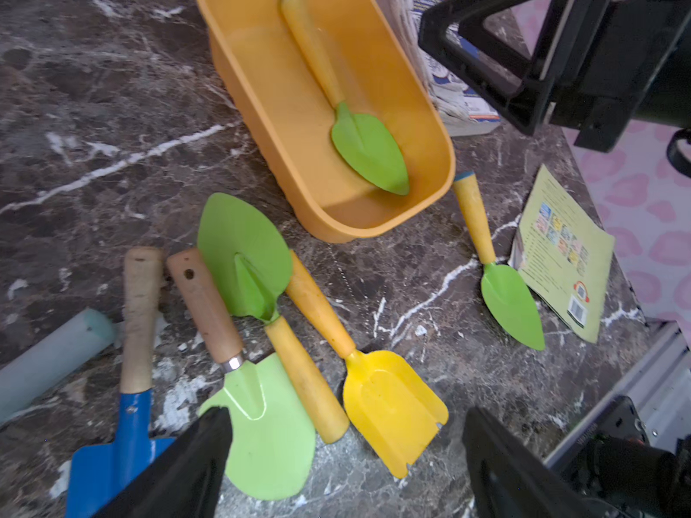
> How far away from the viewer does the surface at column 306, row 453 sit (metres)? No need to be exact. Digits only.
0.23
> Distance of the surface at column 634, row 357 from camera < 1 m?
Yes.
